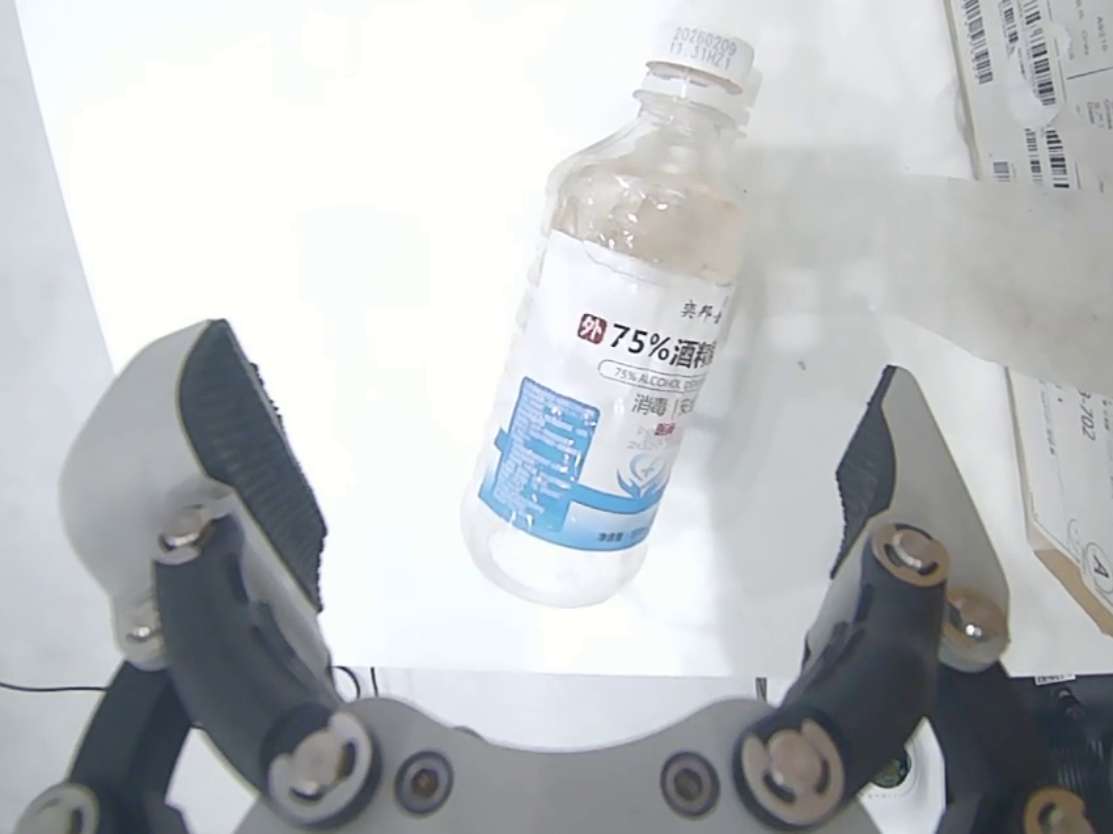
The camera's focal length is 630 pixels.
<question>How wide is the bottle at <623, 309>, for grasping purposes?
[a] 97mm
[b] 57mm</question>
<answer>b</answer>
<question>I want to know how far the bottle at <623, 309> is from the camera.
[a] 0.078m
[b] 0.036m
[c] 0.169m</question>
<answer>c</answer>
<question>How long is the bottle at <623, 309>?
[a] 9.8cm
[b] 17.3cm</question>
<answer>b</answer>
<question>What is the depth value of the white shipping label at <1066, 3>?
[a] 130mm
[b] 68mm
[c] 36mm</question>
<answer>a</answer>
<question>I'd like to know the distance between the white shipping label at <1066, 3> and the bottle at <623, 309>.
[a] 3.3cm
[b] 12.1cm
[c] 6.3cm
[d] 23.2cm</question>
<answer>b</answer>
